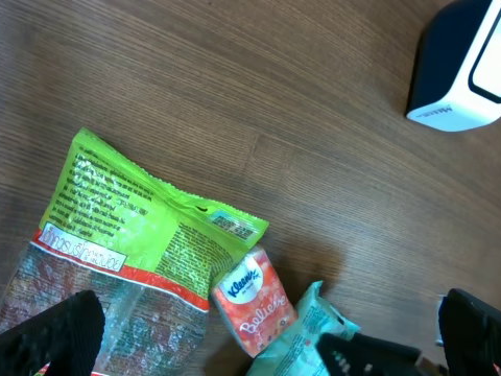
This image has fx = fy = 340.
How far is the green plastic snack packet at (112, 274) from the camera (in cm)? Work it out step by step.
Real span: about 11.8 cm
Opposite edges: (35, 236), (205, 321)
Span in the image = sqrt((205 - 35)^2 + (321 - 236)^2) = 190 px
Depth = focal length * real span / span in the image = 340 * 11.8 / 190 = 21.1 cm
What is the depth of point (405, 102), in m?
0.362
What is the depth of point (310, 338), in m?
0.289
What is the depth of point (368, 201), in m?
0.350
